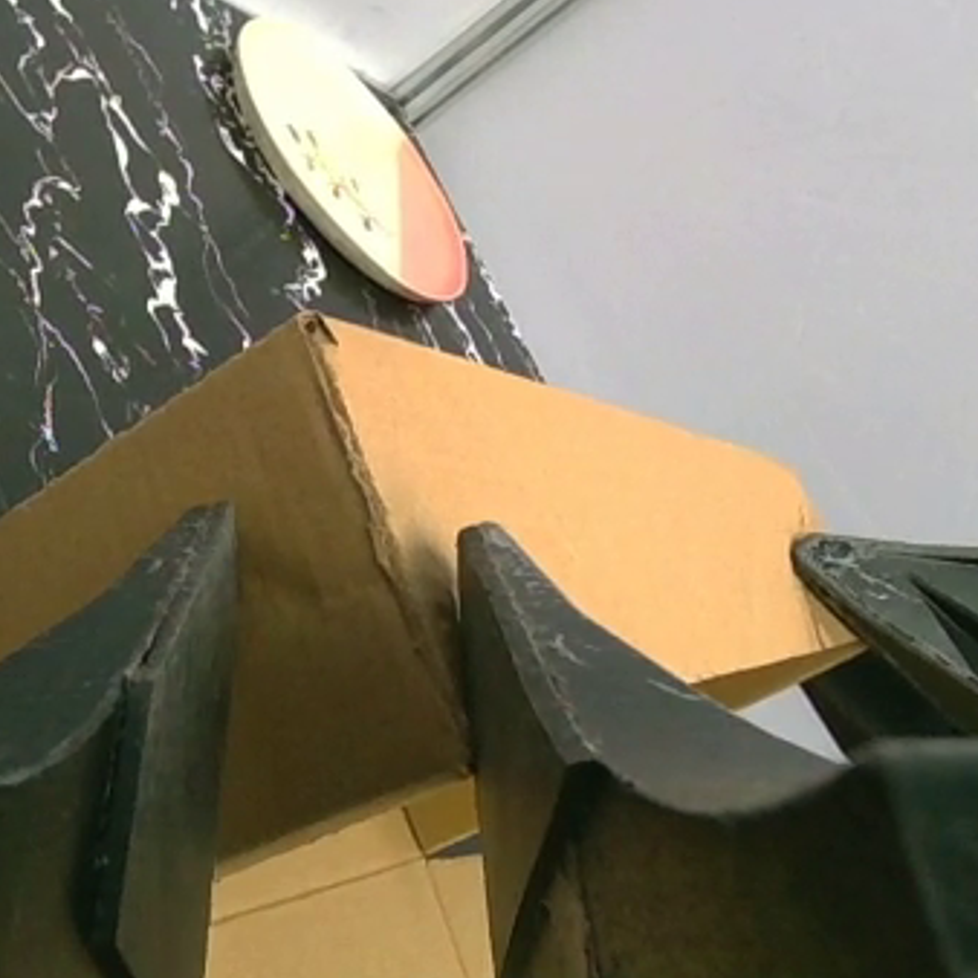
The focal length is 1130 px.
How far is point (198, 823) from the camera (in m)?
0.11
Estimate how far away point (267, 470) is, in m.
0.15
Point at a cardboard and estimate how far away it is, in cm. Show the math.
Pixel: (357, 444)
Edges: (211, 376), (346, 816)
Size in pixels = sqrt((346 - 211)^2 + (816 - 376)^2) = 460 px
Actual size ≈ 6.0 cm
Distance from the camera = focal length * actual size / size in pixels = 1130 * 6.0 / 460 = 14.7 cm
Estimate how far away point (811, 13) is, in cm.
78.2
